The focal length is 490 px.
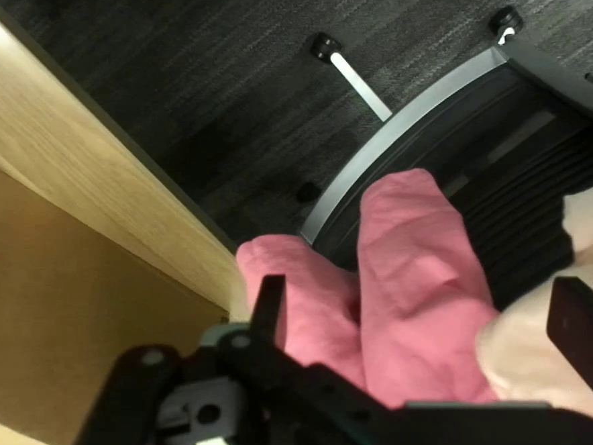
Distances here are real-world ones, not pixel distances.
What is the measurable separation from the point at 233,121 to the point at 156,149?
0.719 ft

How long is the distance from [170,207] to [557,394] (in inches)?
18.18

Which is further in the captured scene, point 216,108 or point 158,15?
point 216,108

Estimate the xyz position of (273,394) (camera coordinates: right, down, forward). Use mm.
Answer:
(-4, 33, 93)

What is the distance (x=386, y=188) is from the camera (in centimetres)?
37.4

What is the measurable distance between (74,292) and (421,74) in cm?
100.6

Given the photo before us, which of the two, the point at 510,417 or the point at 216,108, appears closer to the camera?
the point at 510,417

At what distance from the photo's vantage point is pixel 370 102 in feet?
3.69

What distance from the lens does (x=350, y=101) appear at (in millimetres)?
1257

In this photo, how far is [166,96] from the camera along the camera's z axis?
1.26 metres

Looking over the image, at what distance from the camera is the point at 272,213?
4.599 feet

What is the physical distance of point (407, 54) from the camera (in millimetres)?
1203

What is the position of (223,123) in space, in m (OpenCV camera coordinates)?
(-0.187, -0.255, 1.289)

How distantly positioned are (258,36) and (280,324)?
3.799 feet

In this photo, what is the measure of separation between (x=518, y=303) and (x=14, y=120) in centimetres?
51.4

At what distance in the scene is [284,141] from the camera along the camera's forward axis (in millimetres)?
1309

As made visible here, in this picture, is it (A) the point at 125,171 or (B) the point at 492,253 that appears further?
(A) the point at 125,171

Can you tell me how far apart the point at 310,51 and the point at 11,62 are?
2.571ft

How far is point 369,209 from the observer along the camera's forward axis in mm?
367

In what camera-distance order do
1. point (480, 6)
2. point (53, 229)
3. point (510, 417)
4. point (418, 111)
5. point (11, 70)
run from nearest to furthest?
point (510, 417) → point (11, 70) → point (53, 229) → point (418, 111) → point (480, 6)

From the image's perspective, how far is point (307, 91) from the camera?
1248 millimetres

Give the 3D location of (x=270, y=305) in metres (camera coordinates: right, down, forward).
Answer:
(-0.007, 0.023, 0.135)

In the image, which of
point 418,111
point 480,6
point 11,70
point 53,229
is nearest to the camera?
point 11,70
